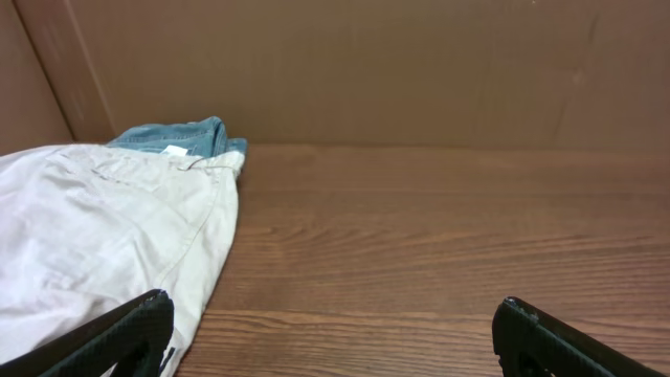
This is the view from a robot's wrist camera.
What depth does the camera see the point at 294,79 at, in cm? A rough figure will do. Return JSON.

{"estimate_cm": 58}

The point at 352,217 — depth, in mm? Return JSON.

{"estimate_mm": 434}

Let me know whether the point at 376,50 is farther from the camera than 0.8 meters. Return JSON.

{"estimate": false}

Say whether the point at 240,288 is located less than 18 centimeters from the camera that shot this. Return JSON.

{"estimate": false}

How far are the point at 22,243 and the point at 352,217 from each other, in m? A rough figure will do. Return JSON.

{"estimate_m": 0.34}

